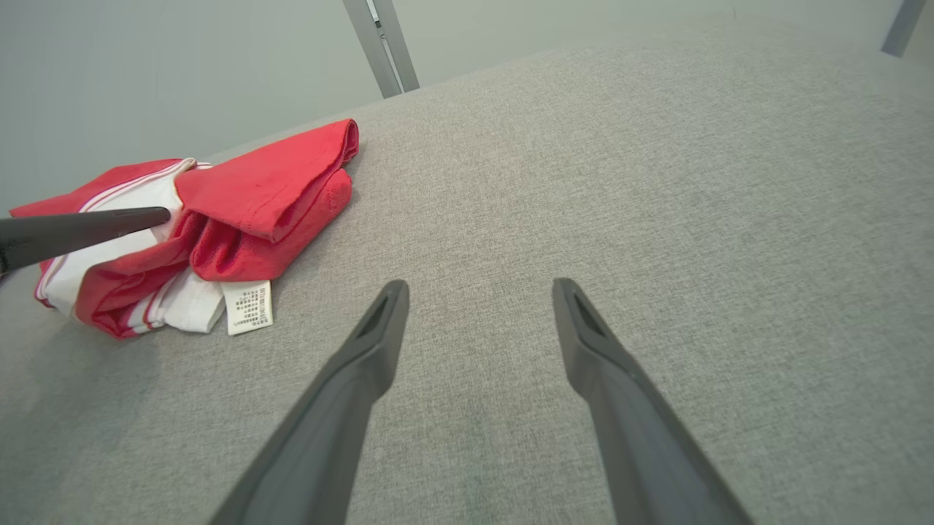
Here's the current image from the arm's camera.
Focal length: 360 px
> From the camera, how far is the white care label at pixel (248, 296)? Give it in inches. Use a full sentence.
The depth of the white care label at pixel (248, 296) is 8.1 inches.
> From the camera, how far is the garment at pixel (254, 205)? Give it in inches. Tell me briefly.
The depth of the garment at pixel (254, 205) is 7.8 inches.
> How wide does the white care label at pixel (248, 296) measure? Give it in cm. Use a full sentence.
In reality, the white care label at pixel (248, 296) is 2.6 centimetres wide.
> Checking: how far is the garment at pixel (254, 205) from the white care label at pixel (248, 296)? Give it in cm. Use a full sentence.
As the crow flies, the garment at pixel (254, 205) to the white care label at pixel (248, 296) is 5.2 centimetres.
